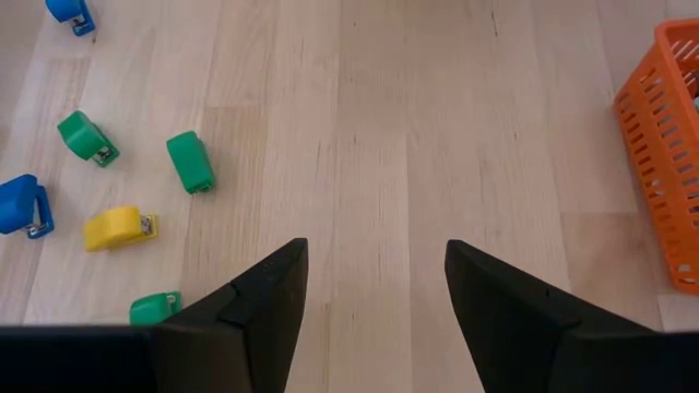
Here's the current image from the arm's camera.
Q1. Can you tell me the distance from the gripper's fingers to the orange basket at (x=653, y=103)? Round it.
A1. ~20cm

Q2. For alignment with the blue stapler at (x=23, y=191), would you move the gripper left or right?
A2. left

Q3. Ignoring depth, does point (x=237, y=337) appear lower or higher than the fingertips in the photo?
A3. lower

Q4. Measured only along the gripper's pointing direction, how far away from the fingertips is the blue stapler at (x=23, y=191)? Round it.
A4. ~11cm

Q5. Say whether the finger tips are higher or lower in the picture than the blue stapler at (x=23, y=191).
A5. lower

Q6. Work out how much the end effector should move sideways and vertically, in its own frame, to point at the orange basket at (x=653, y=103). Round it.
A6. 16cm to the right / 4cm up

